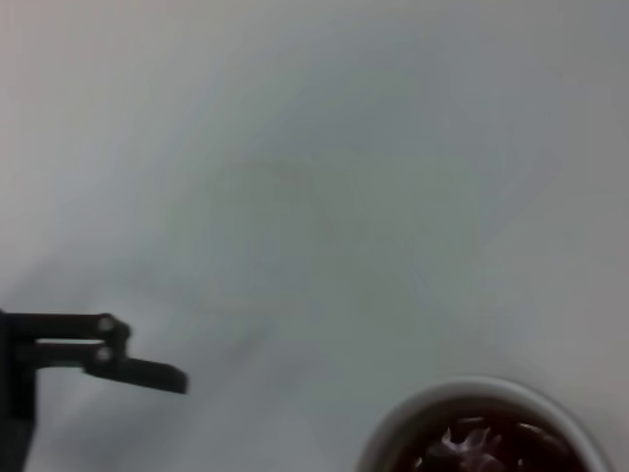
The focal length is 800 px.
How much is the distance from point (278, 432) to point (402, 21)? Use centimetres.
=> about 21.5 centimetres
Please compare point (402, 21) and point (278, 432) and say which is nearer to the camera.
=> point (278, 432)
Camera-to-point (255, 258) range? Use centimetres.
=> about 38.3 centimetres
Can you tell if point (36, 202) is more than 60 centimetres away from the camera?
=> no
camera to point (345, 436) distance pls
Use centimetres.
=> about 33.9 centimetres
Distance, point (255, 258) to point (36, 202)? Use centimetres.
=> about 13.4 centimetres
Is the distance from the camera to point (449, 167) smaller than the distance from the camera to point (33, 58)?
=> yes
